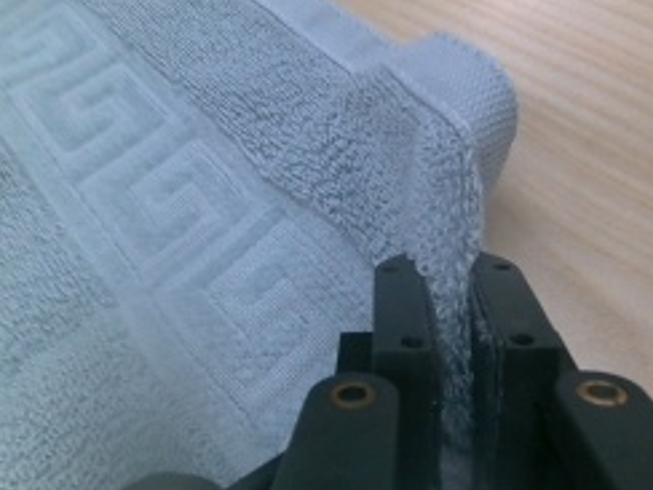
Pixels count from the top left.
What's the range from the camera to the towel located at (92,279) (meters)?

0.147 meters.

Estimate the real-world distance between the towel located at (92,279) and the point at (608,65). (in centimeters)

14.4 centimeters.

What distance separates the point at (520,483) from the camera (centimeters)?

7.4 centimeters.

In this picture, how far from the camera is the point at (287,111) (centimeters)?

16.2 centimeters.

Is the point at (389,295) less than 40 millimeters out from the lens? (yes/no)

No.

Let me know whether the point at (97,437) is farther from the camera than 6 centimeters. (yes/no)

Yes.

